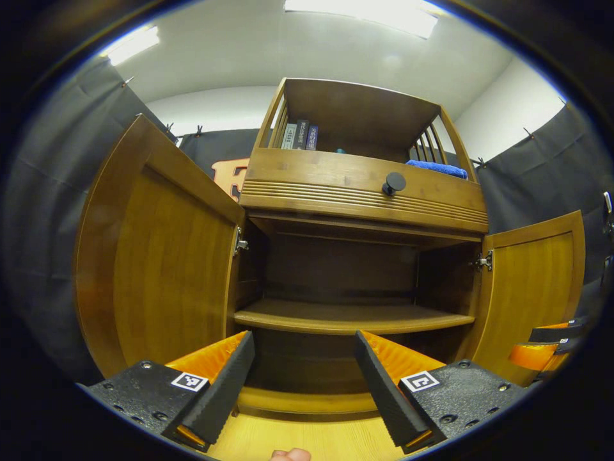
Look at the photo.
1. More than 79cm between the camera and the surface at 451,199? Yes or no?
No.
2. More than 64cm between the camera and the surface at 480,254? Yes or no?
No.
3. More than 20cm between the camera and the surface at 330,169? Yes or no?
Yes.
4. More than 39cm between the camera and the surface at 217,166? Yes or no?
Yes.
